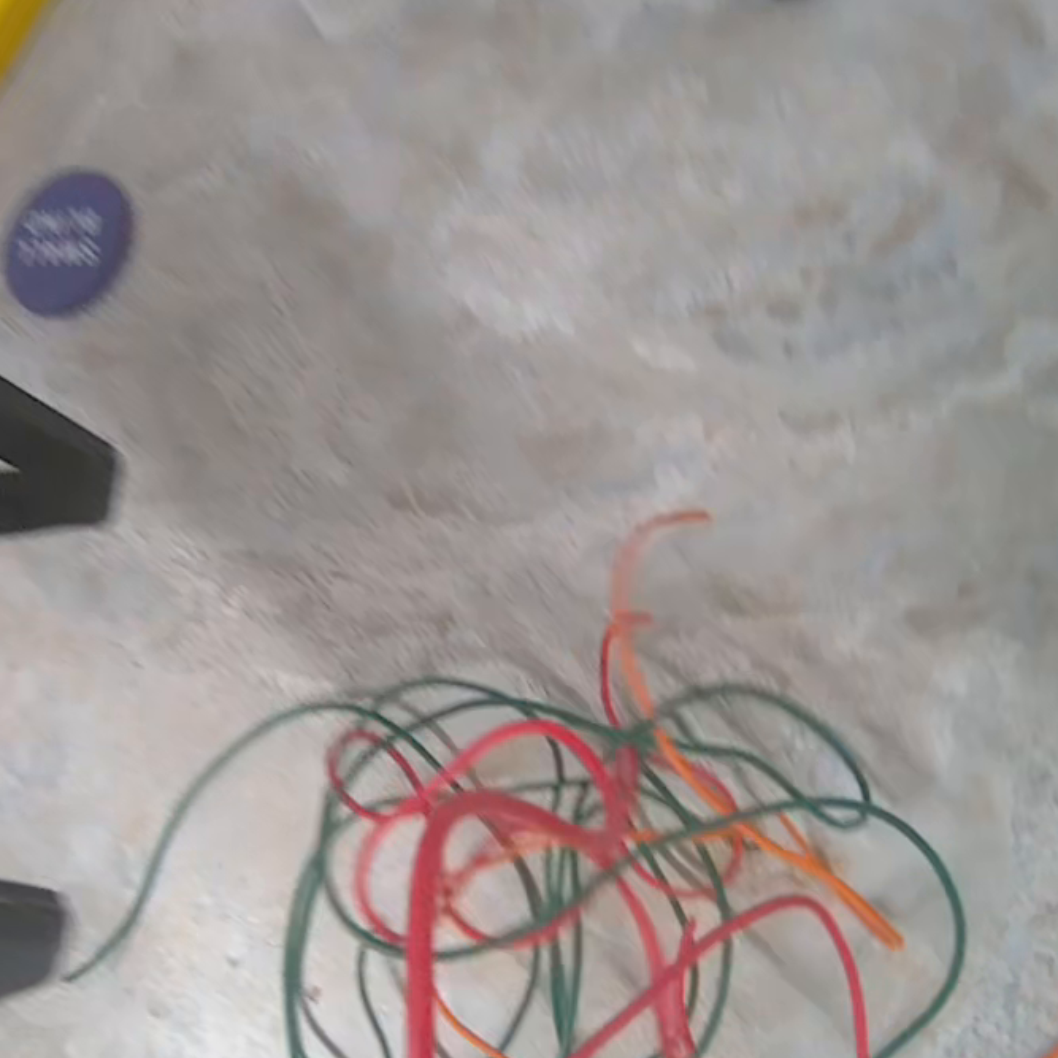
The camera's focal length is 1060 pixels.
open gripper how much for the purple sticker (m)? -> The purple sticker measures 0.051 metres across.
From the camera, how far is the purple sticker (m)? -> The distance from the camera to the purple sticker comes out to 0.364 metres.
